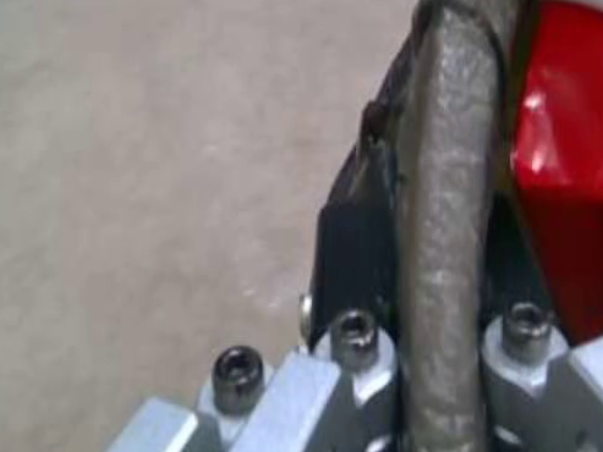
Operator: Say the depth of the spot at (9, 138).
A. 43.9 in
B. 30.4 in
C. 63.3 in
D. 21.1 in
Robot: B
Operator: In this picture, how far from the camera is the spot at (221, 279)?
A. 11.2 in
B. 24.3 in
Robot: B
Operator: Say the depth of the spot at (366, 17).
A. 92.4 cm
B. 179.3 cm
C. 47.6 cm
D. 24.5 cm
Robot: A
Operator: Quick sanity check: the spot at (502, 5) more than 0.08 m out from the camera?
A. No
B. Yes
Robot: B
